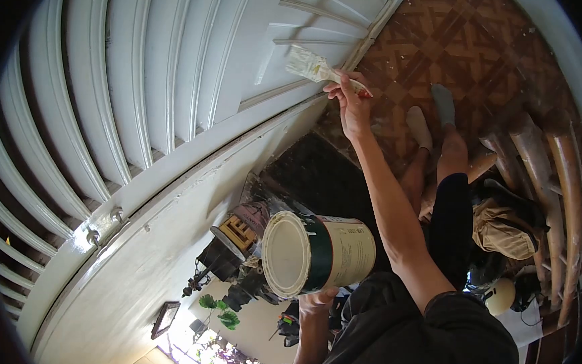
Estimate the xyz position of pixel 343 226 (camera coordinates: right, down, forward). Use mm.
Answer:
(69, 58, 261)

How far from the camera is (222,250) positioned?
29.40 inches

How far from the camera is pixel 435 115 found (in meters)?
0.758

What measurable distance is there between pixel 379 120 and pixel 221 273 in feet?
3.421

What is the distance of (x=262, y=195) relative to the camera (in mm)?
819

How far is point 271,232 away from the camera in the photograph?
28.4cm

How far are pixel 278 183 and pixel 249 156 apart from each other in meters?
0.308

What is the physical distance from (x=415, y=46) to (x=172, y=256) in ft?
4.341

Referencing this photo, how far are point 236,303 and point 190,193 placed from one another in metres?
1.531

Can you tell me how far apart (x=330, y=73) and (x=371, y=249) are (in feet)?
1.057

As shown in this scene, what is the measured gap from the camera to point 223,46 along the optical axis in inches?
8.86

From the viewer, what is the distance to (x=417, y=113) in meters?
0.808

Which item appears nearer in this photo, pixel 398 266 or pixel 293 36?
pixel 398 266

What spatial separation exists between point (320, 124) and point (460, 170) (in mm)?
904

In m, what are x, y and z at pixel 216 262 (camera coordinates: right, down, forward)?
(-0.296, 0.316, 0.733)

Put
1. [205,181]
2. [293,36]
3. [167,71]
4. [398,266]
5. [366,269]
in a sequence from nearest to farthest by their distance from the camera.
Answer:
[167,71] → [366,269] → [398,266] → [293,36] → [205,181]

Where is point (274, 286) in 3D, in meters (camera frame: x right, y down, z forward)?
(-0.022, 0.138, 0.250)

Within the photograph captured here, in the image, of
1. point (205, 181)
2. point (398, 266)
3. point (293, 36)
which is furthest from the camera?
point (205, 181)

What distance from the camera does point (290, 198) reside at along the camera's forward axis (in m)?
0.885

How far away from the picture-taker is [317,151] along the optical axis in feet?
3.691

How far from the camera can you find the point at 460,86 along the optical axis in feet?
2.050

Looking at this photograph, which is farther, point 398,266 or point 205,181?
point 205,181
